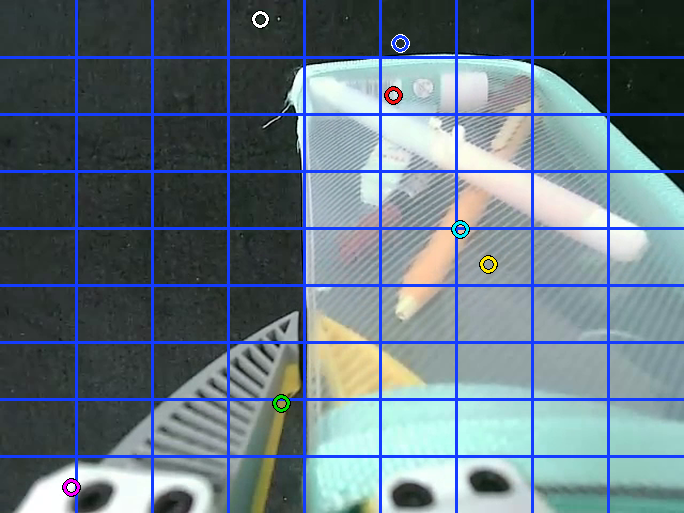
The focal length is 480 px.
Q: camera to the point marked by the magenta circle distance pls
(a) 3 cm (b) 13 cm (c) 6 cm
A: (c)
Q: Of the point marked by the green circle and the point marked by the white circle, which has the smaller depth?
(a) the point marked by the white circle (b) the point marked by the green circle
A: (b)
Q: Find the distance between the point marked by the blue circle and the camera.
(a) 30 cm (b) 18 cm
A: (a)
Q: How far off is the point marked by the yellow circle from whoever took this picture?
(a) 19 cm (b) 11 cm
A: (a)
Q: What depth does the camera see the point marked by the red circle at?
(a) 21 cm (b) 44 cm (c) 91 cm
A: (a)
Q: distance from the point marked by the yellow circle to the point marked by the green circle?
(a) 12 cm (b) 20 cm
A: (a)
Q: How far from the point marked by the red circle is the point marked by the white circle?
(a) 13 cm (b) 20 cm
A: (a)
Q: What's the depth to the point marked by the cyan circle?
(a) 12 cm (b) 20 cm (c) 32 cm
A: (b)
